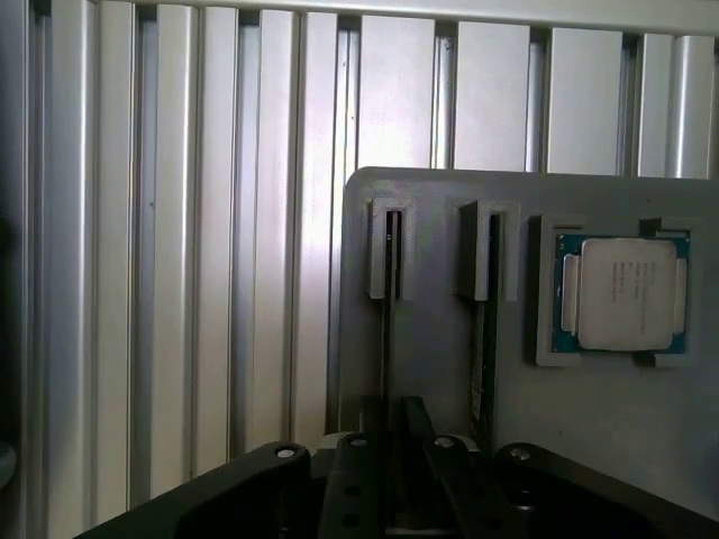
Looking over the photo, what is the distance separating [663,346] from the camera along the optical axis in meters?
0.167

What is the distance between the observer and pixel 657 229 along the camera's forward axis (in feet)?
0.556

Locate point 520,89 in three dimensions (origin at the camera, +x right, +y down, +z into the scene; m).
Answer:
(0.067, -0.077, 0.182)

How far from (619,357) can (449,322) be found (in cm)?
7.2

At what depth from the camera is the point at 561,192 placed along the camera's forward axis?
0.177 m

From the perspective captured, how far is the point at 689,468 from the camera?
0.599 ft

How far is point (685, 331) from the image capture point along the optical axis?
0.170 m

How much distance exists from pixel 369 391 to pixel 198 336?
2.86 inches

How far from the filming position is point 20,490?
176 millimetres

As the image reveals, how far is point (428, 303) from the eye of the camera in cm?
17.5

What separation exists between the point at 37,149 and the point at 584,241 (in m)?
0.216

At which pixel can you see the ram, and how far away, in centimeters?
[390,253], 15.5 centimeters

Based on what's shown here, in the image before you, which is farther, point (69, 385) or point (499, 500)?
point (69, 385)

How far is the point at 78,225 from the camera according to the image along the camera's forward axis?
0.175 metres

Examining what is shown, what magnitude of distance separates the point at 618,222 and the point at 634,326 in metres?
0.042

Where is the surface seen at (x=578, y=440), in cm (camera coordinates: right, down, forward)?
(9.0, 6.8, 18.0)

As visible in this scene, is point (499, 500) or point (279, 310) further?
point (279, 310)
